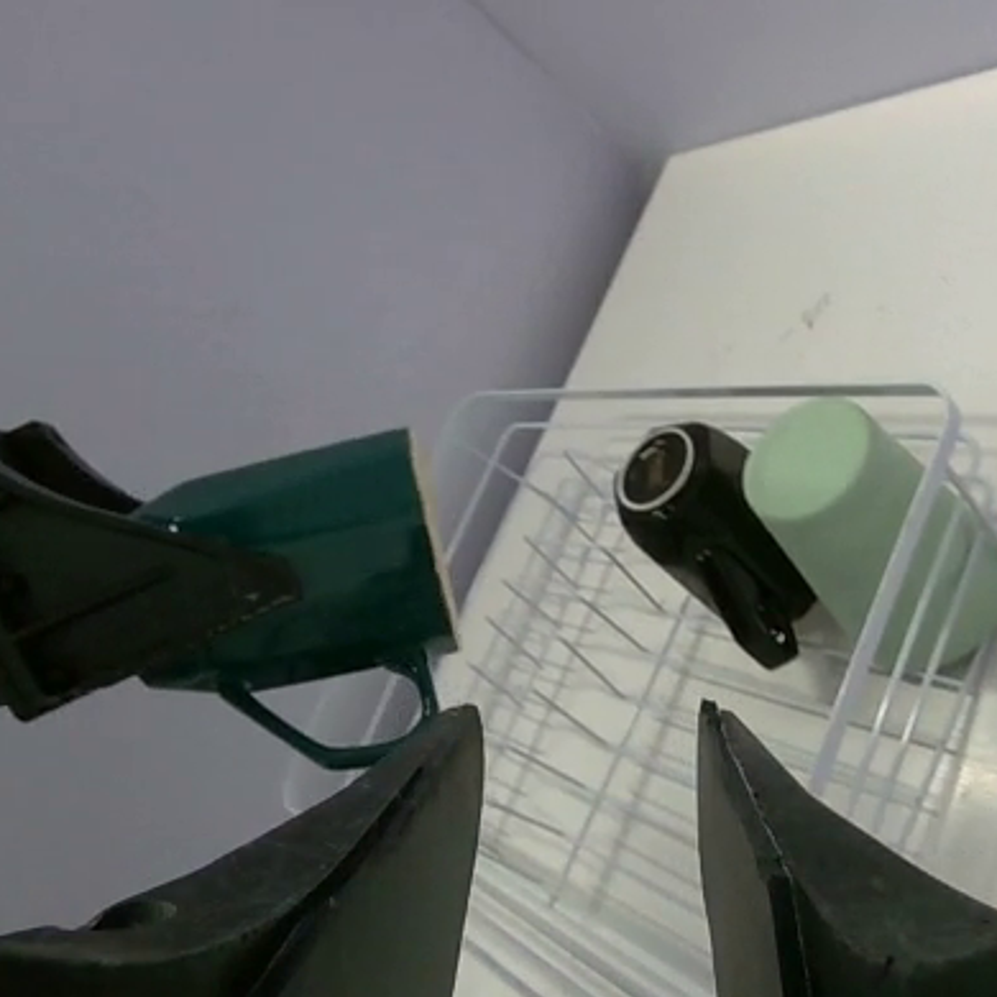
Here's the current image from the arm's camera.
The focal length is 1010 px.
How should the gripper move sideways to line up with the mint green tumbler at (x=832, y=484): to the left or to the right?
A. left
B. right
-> B
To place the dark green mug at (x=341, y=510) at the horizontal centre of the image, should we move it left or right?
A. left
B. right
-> B
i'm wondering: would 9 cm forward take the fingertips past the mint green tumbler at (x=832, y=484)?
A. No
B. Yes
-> A
